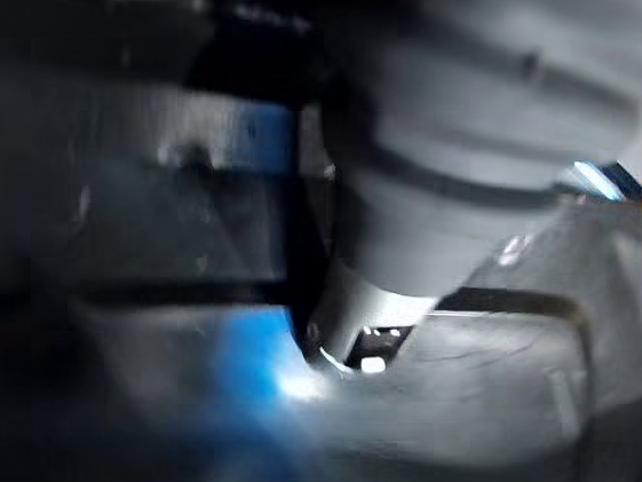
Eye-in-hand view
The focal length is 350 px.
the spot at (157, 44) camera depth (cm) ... 13.5
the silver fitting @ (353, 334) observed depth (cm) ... 7.3
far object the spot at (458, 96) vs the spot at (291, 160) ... spot at (291, 160)
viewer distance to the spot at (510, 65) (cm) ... 6.2
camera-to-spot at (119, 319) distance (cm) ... 8.0
